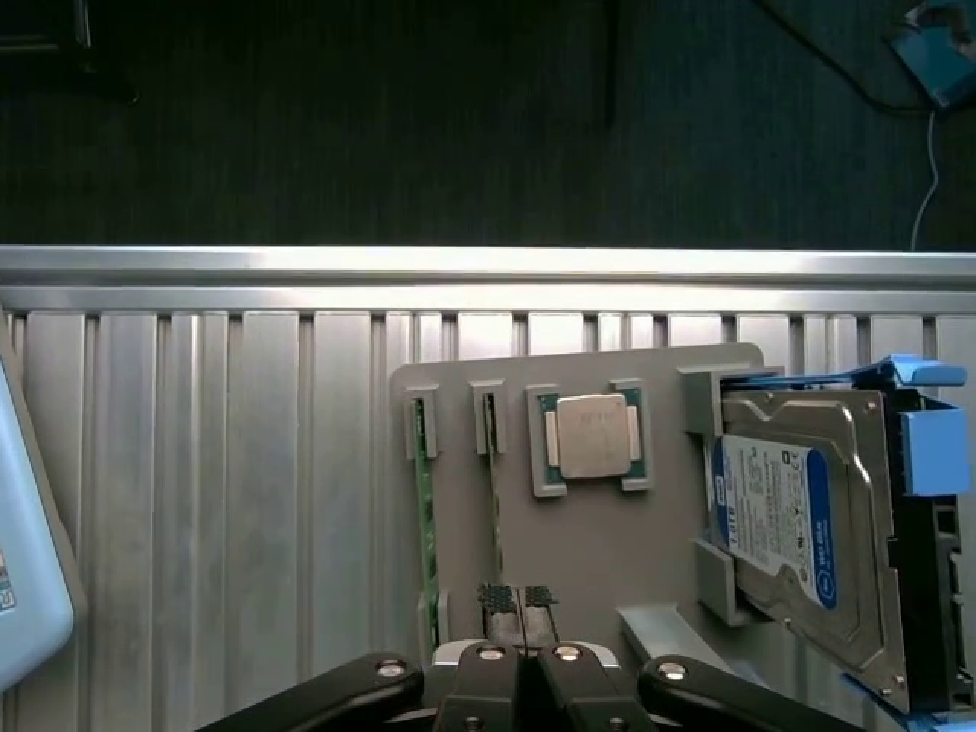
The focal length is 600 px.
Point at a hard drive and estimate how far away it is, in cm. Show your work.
Position in the image: (845, 557)
Endpoints: (822, 389), (846, 672)
Size in the image = √((846 - 822)² + (672 - 389)²) = 284 px
True size ≈ 10.1 cm
Distance from the camera = focal length · true size / size in the image = 600 · 10.1 / 284 = 21.3 cm
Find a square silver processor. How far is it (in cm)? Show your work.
Position in the image: (590, 423)
Endpoints: (590, 395), (596, 478)
Size in the image = √((596 - 590)² + (478 - 395)²) = 83 px
True size ≈ 4.4 cm
Distance from the camera = focal length · true size / size in the image = 600 · 4.4 / 83 = 31.8 cm
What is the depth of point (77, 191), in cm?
116.6
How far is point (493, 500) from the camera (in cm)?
32.0
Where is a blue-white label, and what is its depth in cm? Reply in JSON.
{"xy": [770, 499], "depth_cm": 25.5}
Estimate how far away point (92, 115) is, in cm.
117.9
